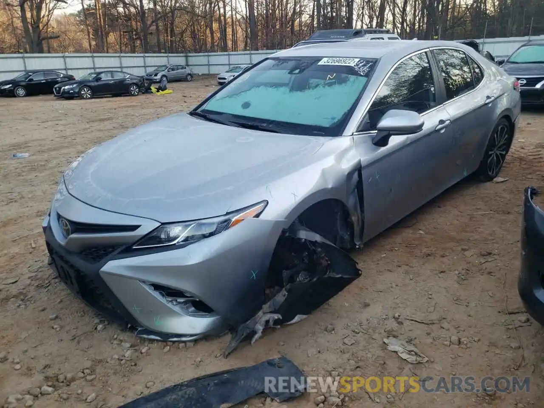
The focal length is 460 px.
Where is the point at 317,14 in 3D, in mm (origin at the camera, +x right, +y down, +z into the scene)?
(3615, -15016, 36656)

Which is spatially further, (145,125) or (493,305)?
(145,125)

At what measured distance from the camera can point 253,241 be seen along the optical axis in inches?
96.1

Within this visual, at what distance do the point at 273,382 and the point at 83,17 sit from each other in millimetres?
51211

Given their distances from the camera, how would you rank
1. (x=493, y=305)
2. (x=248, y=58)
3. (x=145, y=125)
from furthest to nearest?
(x=248, y=58)
(x=145, y=125)
(x=493, y=305)

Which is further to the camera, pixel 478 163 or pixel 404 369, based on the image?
pixel 478 163

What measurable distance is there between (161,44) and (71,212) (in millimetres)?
51912

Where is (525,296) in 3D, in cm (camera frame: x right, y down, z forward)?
(123, 44, 224)

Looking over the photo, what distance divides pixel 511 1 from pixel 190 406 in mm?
39092

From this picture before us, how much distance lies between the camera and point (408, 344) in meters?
2.68

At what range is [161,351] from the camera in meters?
2.62

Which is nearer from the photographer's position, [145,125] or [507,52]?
[145,125]

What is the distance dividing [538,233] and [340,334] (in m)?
1.23

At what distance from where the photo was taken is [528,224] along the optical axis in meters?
2.17

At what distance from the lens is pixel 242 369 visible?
243 cm

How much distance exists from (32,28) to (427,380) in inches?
1574

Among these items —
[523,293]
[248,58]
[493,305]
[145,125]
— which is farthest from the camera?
[248,58]

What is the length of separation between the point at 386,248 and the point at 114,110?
12.9 metres

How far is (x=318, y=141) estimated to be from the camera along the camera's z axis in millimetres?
3012

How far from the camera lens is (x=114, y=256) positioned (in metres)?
2.40

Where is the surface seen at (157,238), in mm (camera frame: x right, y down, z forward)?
(-582, 177, 2363)

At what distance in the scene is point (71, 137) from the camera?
950cm

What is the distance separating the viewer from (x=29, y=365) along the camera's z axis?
2559 millimetres
